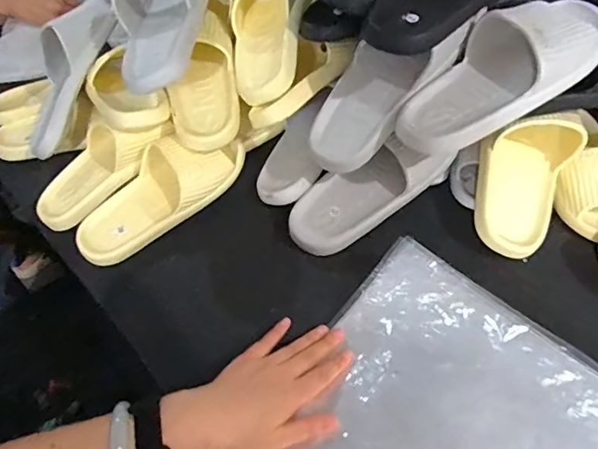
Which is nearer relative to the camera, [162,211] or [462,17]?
[462,17]

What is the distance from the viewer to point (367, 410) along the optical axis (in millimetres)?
466

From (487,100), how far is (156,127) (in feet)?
1.358

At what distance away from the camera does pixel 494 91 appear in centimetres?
55.3

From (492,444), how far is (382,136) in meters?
0.336

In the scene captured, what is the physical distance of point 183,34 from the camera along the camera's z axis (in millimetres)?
588

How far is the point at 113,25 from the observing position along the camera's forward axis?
71.3 cm

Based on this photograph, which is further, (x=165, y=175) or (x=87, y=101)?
(x=87, y=101)

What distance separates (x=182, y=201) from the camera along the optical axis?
0.619m

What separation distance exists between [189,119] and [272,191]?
5.64 inches

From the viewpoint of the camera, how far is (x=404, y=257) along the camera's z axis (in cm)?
52.7

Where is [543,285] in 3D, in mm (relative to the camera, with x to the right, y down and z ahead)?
(282, 70, 568)

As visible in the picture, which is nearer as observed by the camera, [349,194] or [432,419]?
[432,419]

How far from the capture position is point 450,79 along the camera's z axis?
574mm

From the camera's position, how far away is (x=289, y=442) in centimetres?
44.0

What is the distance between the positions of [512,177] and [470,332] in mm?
212

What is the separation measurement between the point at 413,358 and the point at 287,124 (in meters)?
0.389

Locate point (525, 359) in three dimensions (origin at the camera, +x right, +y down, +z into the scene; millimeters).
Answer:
(211, 126, 460)

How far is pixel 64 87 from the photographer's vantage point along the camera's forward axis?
0.700m

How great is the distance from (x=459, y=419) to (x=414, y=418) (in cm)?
4.1

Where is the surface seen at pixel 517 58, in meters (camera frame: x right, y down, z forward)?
(0.261, -0.199, 0.591)

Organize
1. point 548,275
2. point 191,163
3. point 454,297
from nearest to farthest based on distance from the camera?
point 454,297 < point 548,275 < point 191,163

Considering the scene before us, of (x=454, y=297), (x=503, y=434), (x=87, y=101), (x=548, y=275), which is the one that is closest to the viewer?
(x=503, y=434)
